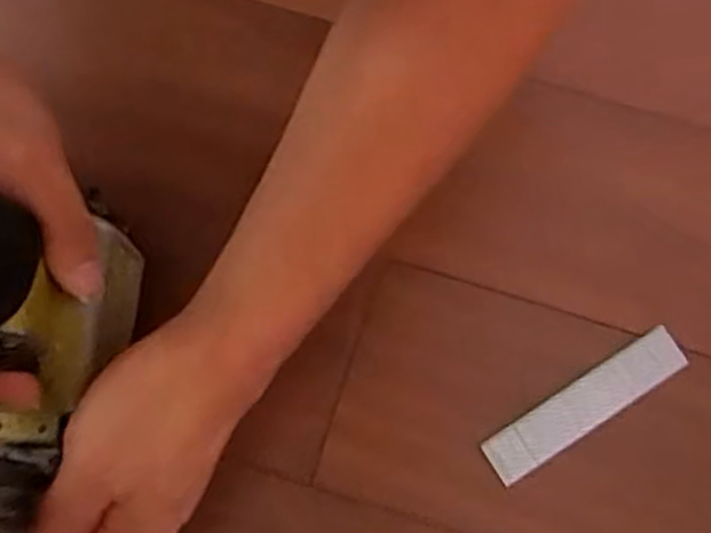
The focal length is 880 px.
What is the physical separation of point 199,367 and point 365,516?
0.427 feet

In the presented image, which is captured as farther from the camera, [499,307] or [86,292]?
[499,307]

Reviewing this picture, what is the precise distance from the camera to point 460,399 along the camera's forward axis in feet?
1.470

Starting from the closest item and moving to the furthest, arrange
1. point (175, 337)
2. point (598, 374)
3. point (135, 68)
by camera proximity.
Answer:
1. point (175, 337)
2. point (598, 374)
3. point (135, 68)

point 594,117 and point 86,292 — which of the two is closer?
point 86,292

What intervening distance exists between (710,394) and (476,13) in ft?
0.810

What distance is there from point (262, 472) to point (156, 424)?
107mm

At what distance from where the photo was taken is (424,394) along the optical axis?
44.9 centimetres

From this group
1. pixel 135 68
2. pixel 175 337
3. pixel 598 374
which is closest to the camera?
pixel 175 337

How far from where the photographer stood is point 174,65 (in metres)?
0.497

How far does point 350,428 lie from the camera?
17.51 inches

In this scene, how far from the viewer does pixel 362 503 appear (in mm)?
432

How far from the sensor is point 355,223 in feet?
1.129

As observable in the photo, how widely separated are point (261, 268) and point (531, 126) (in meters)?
0.204

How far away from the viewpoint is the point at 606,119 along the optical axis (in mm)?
485

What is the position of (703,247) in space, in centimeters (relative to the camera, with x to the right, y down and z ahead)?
(18.8, -1.0, 46.6)

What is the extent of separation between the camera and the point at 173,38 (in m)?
0.502

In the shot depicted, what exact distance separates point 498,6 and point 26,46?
11.63 inches

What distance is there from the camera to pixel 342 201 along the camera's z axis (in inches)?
13.46

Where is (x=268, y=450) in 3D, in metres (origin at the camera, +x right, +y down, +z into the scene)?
(-0.044, 0.093, 0.448)

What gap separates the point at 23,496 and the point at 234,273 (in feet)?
0.436

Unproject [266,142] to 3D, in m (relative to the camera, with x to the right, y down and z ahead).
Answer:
(-0.049, -0.068, 0.481)
